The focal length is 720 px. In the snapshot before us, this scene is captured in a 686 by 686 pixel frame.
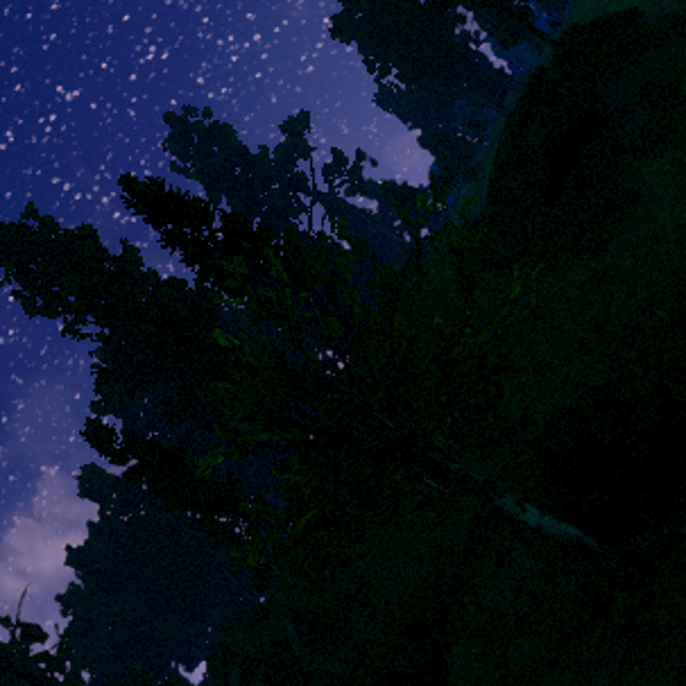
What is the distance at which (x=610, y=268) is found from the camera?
26582mm

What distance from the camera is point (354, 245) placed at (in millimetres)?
15961

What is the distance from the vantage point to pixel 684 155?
25437 mm

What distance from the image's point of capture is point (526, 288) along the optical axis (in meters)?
29.9

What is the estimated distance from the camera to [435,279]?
3391 cm

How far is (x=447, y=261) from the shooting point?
1484 centimetres
